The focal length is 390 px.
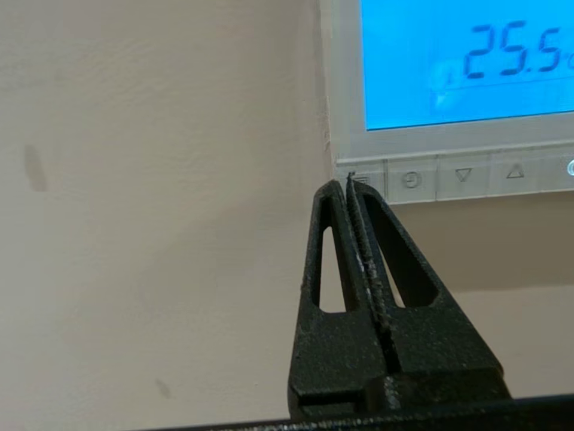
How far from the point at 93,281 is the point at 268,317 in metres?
0.070

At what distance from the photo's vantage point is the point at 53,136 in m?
0.134

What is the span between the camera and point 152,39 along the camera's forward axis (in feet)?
0.398

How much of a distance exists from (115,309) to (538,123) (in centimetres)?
16.3

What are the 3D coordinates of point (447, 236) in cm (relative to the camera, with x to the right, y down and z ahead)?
(5.7, 0.7, 13.6)

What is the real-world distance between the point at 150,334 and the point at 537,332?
0.155 m

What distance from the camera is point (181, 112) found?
12.8cm

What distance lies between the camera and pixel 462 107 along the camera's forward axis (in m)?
0.109

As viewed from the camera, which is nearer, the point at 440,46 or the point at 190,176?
the point at 440,46

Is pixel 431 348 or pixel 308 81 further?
pixel 308 81

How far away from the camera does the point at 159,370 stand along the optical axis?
0.544 feet

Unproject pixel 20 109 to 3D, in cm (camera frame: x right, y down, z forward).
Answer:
(-9.0, -3.6, 13.1)

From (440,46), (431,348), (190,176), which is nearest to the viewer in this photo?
(431,348)

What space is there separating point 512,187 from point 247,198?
8.5cm

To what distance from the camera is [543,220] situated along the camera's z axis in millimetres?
132

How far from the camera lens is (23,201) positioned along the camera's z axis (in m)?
0.143

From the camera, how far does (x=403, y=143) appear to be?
113mm

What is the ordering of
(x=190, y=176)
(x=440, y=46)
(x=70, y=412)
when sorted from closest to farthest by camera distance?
(x=440, y=46) < (x=190, y=176) < (x=70, y=412)

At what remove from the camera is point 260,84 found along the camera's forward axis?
0.406 ft

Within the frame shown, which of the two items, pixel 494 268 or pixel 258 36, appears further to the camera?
pixel 494 268

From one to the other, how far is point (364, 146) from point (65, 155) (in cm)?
10.3

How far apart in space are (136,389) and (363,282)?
0.443 feet

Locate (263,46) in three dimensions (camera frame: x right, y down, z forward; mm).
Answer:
(-7, -52, 120)
